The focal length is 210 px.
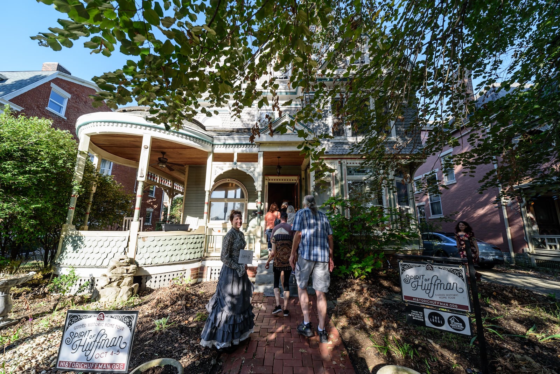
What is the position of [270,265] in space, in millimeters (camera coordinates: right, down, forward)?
(-282, 2288, 6250)

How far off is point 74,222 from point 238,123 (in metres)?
6.84

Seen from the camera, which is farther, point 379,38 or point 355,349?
point 379,38

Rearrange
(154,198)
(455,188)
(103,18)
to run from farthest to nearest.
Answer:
1. (154,198)
2. (455,188)
3. (103,18)

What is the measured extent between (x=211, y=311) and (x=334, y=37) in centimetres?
500

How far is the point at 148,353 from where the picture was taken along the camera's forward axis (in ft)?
9.62

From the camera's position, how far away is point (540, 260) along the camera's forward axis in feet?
31.6

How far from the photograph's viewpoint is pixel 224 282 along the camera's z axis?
2932 millimetres

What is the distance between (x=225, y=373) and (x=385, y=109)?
968cm

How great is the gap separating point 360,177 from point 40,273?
33.3 ft

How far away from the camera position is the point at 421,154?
4148 millimetres

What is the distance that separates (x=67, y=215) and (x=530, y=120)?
1092 cm

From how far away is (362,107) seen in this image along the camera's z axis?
3.62 m

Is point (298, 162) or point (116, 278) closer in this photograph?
point (116, 278)

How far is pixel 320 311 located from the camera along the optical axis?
3035mm

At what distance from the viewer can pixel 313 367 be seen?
8.14 ft

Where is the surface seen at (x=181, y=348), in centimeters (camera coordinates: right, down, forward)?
(-140, 231, 305)

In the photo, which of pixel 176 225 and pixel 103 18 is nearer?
pixel 103 18

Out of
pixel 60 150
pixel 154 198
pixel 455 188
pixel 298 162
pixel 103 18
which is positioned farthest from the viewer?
pixel 154 198

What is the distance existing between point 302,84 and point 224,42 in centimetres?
103

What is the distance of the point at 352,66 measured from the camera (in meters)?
3.09

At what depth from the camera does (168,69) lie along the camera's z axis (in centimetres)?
189

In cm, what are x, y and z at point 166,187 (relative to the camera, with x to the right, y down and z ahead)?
(-517, 1, 970)
